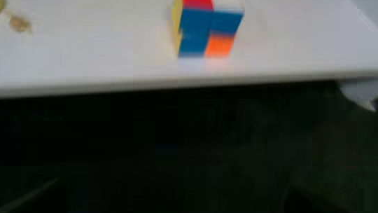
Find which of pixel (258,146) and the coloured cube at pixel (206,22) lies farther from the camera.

pixel (258,146)

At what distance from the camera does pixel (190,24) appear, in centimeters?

20.2 cm

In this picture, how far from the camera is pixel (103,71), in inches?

7.5 in

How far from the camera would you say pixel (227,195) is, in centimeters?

24.6 cm

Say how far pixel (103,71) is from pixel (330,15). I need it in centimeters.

30.6 cm

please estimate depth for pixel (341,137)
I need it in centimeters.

32.3 cm

